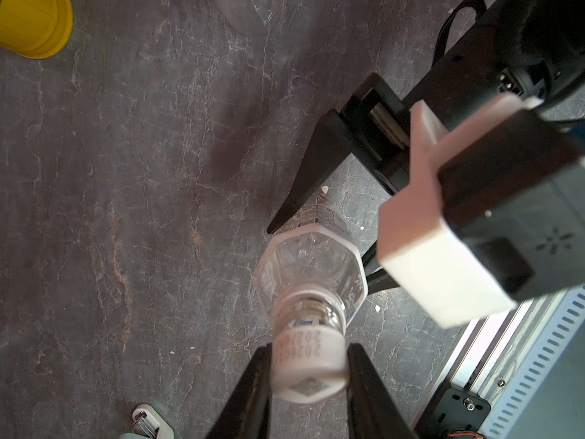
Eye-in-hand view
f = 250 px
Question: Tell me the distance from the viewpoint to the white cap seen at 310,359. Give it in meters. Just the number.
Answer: 0.079

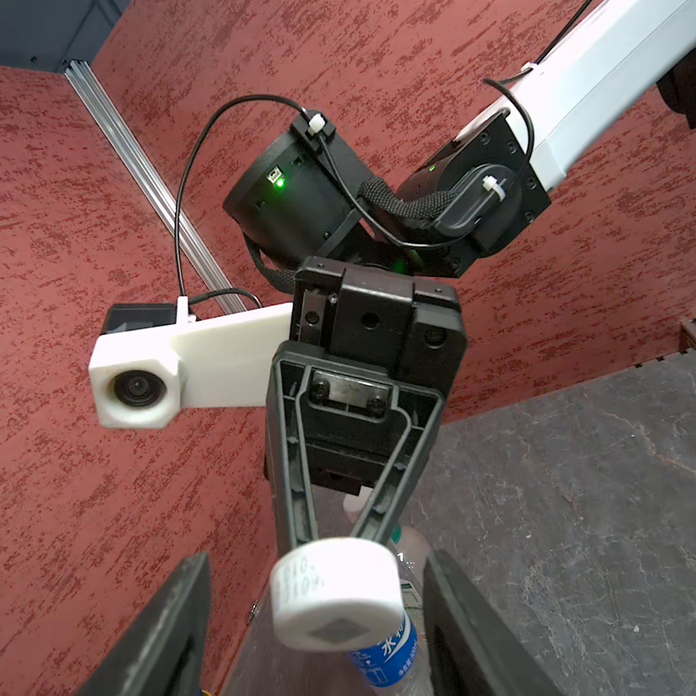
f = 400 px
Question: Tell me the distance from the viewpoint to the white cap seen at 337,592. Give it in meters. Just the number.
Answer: 0.083

